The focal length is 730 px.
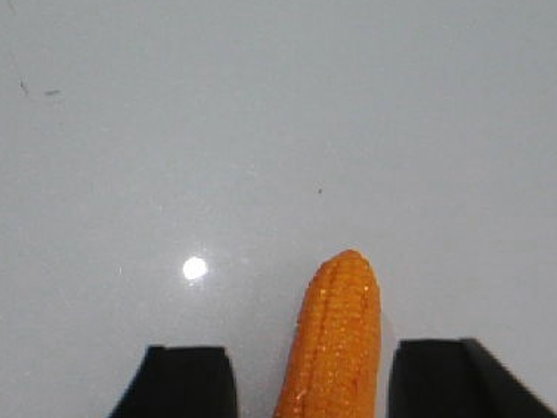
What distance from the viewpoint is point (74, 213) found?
17.02 inches

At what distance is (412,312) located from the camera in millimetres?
375

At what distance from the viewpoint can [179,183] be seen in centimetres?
43.7

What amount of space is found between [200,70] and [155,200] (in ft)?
0.36

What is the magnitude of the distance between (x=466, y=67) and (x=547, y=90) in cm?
5.3

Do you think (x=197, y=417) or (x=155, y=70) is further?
(x=155, y=70)

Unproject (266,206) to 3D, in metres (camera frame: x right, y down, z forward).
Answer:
(-0.007, -0.002, 0.422)

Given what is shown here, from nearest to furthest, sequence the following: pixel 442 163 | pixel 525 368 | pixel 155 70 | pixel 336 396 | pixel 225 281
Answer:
1. pixel 336 396
2. pixel 525 368
3. pixel 225 281
4. pixel 442 163
5. pixel 155 70

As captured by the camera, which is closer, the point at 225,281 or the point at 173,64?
the point at 225,281

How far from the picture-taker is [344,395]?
303mm

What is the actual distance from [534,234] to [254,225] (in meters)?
0.15

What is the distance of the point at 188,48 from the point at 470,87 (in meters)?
0.19

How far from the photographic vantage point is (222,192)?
1.413ft

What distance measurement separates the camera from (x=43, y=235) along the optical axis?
1.394 ft

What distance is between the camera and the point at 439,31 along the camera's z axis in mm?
492

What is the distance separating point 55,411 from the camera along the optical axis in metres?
0.36

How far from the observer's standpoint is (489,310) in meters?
0.37

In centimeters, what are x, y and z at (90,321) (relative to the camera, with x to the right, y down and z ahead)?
(-9.9, 5.9, 39.0)

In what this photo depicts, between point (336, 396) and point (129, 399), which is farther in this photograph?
point (336, 396)

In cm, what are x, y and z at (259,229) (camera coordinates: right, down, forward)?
(-1.1, 1.2, 41.3)

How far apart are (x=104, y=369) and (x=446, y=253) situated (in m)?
0.19

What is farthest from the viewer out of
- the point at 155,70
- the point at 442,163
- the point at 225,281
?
the point at 155,70

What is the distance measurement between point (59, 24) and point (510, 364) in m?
0.39
